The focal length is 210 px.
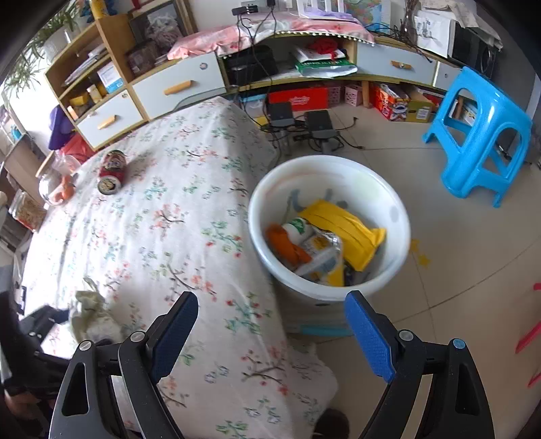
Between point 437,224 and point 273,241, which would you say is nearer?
point 273,241

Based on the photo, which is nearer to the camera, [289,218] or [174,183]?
[174,183]

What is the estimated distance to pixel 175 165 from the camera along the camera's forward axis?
0.29 m

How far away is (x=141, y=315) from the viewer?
0.18 meters

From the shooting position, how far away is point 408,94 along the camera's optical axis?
2.247 ft

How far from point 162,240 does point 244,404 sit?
0.642 feet

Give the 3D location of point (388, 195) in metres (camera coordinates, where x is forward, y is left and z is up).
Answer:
(0.233, -0.149, 0.055)

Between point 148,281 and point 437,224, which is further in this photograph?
point 437,224

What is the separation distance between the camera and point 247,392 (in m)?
0.14

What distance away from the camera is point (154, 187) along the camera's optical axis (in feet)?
0.90

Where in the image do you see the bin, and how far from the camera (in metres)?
(396, 216), 0.226 metres

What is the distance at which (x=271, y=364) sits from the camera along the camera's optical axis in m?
0.15

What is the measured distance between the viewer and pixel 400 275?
0.47 metres

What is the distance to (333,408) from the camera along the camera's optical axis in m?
0.34

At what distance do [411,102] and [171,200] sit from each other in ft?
3.53

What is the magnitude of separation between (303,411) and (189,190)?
0.29 m

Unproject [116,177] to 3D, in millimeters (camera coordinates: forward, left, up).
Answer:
(275, 267, 103)

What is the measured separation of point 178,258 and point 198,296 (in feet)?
0.17
